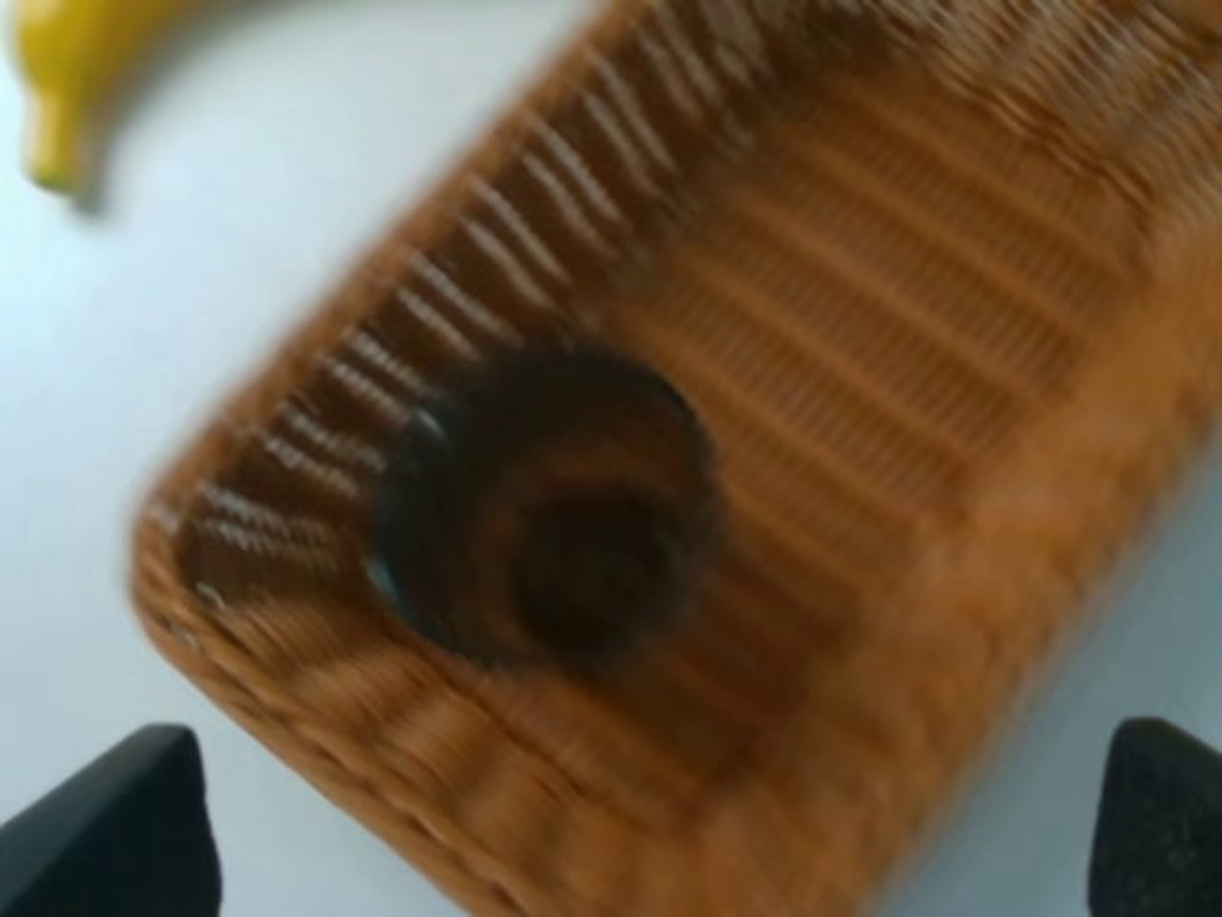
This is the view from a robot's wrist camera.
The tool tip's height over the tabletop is 8 inches.
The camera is 13 inches above the tabletop.
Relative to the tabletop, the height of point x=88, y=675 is 0 inches.
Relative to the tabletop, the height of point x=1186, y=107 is 2 inches.
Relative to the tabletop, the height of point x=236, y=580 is 2 inches.
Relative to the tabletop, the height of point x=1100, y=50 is 2 inches.
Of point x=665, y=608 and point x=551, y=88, point x=665, y=608 is lower.
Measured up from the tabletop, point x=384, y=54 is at 0 inches.
